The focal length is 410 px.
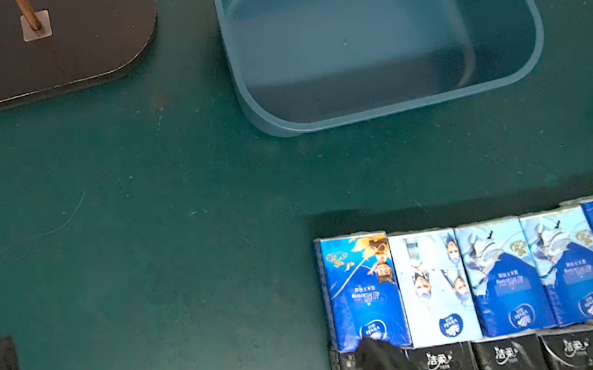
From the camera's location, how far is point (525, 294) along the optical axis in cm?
36.4

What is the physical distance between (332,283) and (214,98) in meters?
0.168

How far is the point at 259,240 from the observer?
0.347 m

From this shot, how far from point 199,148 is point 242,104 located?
0.168 ft

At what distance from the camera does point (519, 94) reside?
418 mm

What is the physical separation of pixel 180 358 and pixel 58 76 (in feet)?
0.776

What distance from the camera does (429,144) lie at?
39.1 cm

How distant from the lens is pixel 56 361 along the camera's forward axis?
0.974 ft

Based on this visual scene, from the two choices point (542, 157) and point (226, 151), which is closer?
point (226, 151)

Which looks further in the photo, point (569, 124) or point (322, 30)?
point (569, 124)

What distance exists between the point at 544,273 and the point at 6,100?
43.8 centimetres

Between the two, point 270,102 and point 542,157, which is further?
point 542,157

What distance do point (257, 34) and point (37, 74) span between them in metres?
0.198

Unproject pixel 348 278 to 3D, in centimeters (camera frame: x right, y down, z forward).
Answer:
(3.3, 6.2, 33.3)

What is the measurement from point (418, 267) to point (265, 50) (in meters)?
0.203

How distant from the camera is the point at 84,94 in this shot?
1.069 feet

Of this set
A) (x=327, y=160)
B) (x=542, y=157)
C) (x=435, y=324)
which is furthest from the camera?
(x=542, y=157)

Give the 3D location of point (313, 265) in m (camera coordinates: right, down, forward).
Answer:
(0.009, 0.058, 0.355)

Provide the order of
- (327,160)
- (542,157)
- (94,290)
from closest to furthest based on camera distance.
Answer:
(94,290)
(327,160)
(542,157)

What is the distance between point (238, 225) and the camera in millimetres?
344

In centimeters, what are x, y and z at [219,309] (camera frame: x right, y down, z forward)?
(-6.3, 9.1, 33.3)

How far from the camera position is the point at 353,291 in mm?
333

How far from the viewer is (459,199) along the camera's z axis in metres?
0.391
